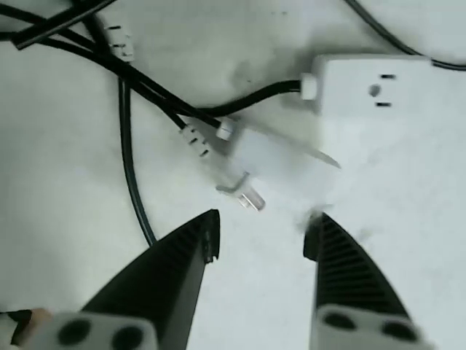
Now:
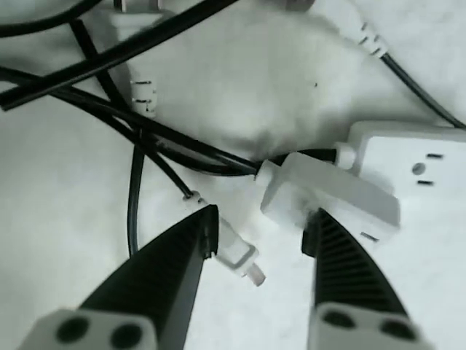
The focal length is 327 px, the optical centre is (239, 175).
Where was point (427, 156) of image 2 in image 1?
[381, 77]
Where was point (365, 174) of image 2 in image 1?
[327, 102]
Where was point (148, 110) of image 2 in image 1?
[125, 54]
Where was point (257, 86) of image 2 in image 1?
[224, 26]
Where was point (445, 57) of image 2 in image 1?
out of view
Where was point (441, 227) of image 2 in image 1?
[408, 154]
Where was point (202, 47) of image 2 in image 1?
out of view
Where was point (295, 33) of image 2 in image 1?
out of view
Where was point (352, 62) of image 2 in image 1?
out of view
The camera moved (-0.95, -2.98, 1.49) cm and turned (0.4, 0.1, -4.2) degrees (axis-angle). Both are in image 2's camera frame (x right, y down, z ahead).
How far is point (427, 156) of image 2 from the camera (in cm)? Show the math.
Match in image 1: (381, 77)
Lens distortion: small
Without the rotation = (381, 77) rotated by (-0.4, -0.1, 4.2) degrees = (387, 90)
Parallax in y = 90 - 156 = -66 px
Pixels from centre = 90 - 175 = -85 px
Depth = (focal length * move down - pixels from centre * move ahead) / parallax = (327 * (-2.98) - (-85) * 1.49) / (-66) = (-974.46 - (-126.65)) / (-66) = -847.81 / (-66) = 12.8 cm
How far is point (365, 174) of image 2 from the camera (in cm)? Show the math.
Match in image 1: (327, 102)
Lens distortion: small
Without the rotation = (327, 102) rotated by (-0.4, -0.1, 4.2) degrees = (331, 111)
Parallax in y = 111 - 174 = -63 px
Pixels from centre = 111 - 175 = -64 px
Depth = (focal length * move down - pixels from centre * move ahead) / parallax = (327 * (-2.98) - (-64) * 1.49) / (-63) = (-974.46 - (-95.36)) / (-63) = -879.1 / (-63) = 14.0 cm
